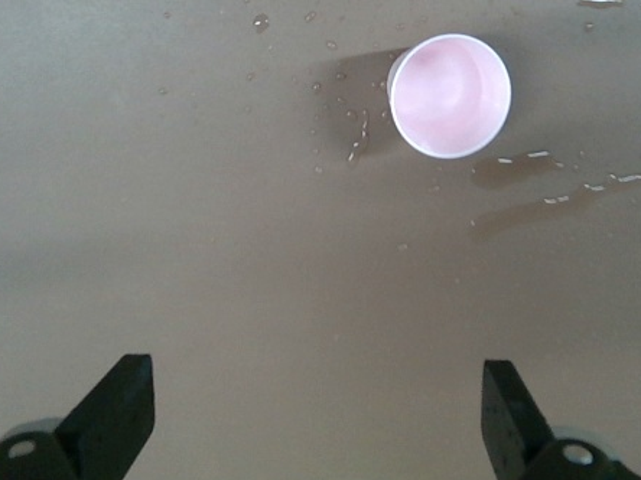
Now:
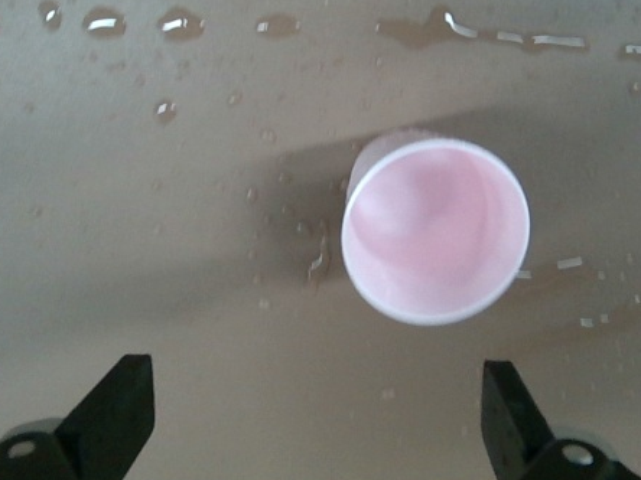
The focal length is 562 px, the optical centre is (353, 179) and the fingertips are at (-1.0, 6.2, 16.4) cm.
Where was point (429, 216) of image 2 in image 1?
[441, 98]
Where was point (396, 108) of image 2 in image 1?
[421, 31]
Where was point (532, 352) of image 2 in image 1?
[507, 221]
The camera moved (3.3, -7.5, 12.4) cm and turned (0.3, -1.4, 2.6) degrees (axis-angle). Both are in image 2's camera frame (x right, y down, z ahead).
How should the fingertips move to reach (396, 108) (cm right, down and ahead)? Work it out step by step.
In image 1: (421, 31)
Lens distortion: small
Corrected for the turn = (421, 31) rotated by (-0.3, 1.4, -2.6) degrees = (428, 30)
Shift in y = 30 − 108 = -78 px
Pixels from centre = 30 − 179 = -149 px
Depth = (focal length × move down − pixels from centre × move ahead) / shift = (562 × (-7.5) − (-149) × 12.4) / (-78) = (-4215 − (-1847.6)) / (-78) = -2367.4 / (-78) = 30.4 cm
Right of the camera = (x − centre x) × depth / focal length = (396 − 353) × 30.4 / 562 = 2.3 cm
Down from the camera = (y − centre y) × depth / focal length = (108 − 179) × 30.4 / 562 = -3.8 cm
Offset = (right, down, depth) − fingertips = (2.3, -3.8, 30.4) − (-1.0, 6.2, 16.4) = (3.3, -10.0, 14.0) cm
Would closing now pinch that exact spot? no
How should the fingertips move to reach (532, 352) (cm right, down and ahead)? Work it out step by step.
In image 1: (507, 221)
Lens distortion: small
Corrected for the turn = (507, 221) rotated by (-0.3, 1.4, -2.6) degrees = (524, 217)
Shift in y = 217 − 352 = -135 px
Pixels from centre = 217 − 179 = 38 px
Depth = (focal length × move down − pixels from centre × move ahead) / shift = (562 × (-7.5) − 38 × 12.4) / (-135) = (-4215 − 471.2) / (-135) = -4686.2 / (-135) = 34.7 cm
Right of the camera = (x − centre x) × depth / focal length = (532 − 353) × 34.7 / 562 = 11.1 cm
Down from the camera = (y − centre y) × depth / focal length = (352 − 179) × 34.7 / 562 = 10.7 cm
Offset = (right, down, depth) − fingertips = (11.1, 10.7, 34.7) − (-1.0, 6.2, 16.4) = (12.1, 4.5, 18.3) cm
Would closing now pinch that exact spot? no
